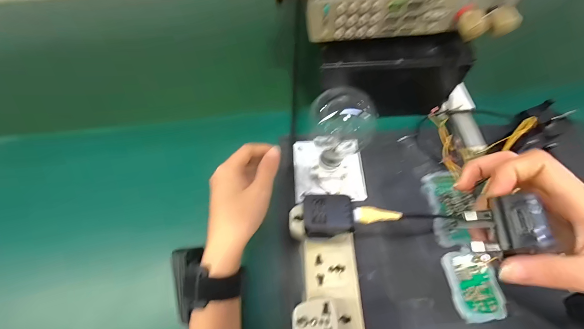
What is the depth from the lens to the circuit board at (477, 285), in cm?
27.9
